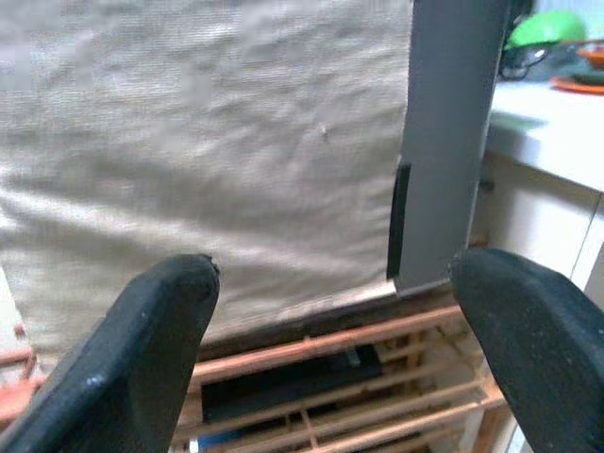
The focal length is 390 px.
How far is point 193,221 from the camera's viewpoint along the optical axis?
303mm

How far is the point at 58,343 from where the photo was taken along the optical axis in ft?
1.016

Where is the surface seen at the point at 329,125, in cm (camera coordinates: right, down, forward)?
(1.9, -7.6, 29.2)

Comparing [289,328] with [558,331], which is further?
[289,328]

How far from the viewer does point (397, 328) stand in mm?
410

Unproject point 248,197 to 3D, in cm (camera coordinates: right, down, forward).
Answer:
(-4.4, -2.2, 30.4)

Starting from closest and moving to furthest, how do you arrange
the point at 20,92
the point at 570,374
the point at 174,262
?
the point at 570,374 → the point at 174,262 → the point at 20,92

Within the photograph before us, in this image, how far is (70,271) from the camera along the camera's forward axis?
294mm

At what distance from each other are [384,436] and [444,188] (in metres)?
0.316

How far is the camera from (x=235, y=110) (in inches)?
10.74

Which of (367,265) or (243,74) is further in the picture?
(367,265)

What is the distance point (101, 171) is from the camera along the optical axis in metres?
0.274

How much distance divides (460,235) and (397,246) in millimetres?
70

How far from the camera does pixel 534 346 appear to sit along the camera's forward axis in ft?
0.232

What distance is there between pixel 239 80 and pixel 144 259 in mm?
158

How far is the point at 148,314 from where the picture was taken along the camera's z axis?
6.6 cm

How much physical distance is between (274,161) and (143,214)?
10.7 cm

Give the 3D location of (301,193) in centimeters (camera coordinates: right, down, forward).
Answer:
(-0.3, -2.6, 31.2)

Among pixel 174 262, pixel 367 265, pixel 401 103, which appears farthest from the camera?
pixel 367 265

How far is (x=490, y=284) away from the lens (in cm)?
8.5

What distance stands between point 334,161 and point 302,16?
10.5 cm

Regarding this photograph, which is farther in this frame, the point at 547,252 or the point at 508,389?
the point at 547,252

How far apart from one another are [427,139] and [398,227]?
8.3 cm
